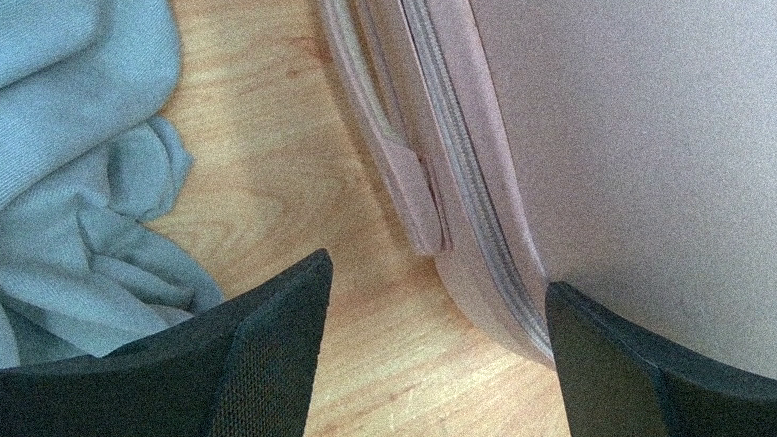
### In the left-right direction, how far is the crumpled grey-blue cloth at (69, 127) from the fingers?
Left 15.3 cm.

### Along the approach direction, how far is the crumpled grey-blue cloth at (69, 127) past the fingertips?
6.5 cm.

